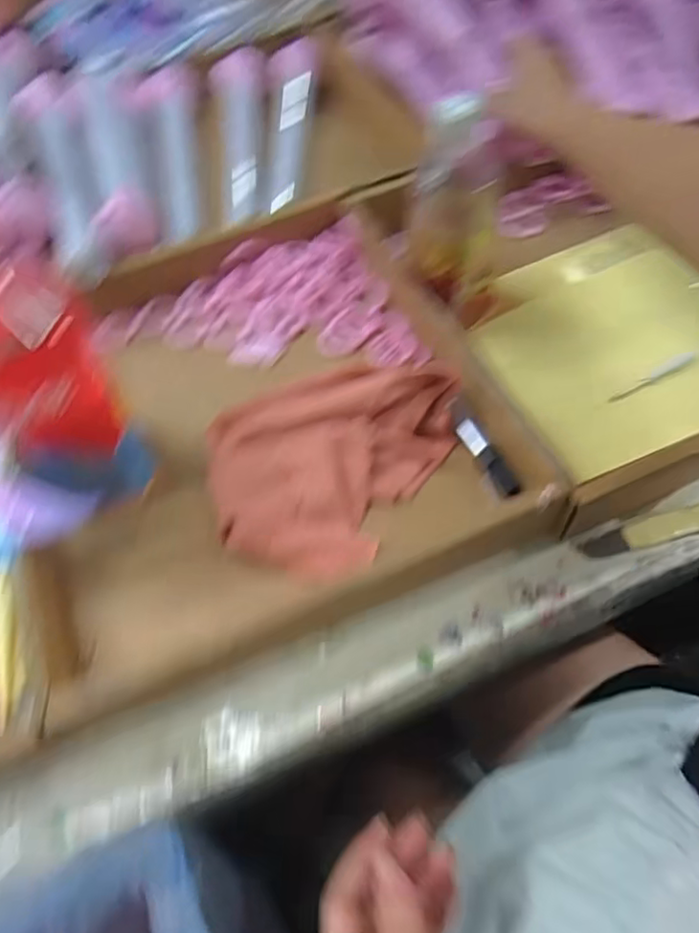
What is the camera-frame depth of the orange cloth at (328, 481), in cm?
47.3
